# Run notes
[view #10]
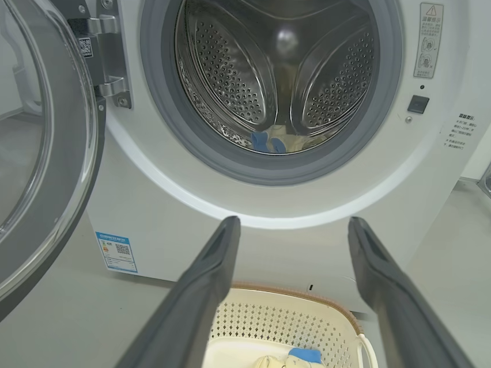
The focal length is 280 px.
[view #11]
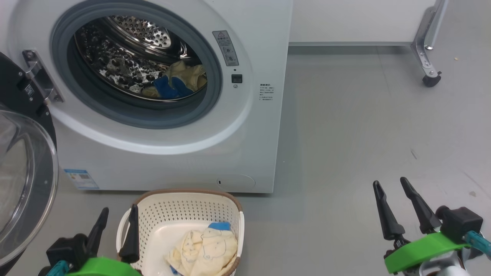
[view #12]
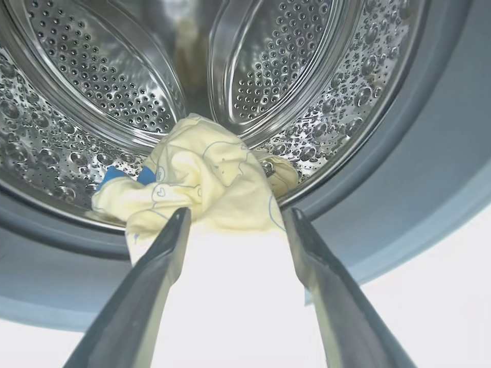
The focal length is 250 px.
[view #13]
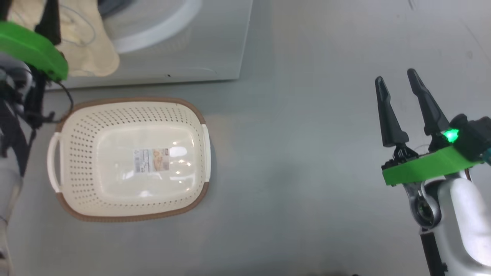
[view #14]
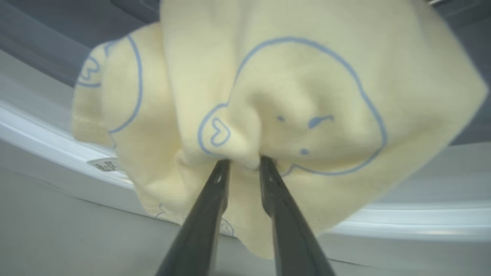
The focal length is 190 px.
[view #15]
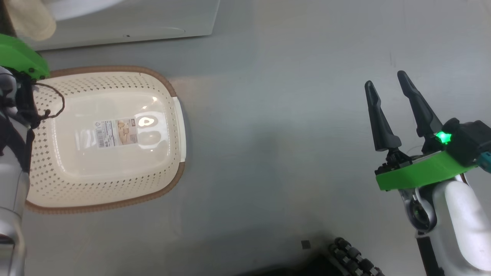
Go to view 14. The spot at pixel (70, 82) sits 0.09m from the camera.
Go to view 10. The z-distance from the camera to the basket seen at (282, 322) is 0.53m.
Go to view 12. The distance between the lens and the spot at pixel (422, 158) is 0.13m.
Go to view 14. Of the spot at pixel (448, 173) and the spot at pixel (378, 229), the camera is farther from the spot at pixel (378, 229).
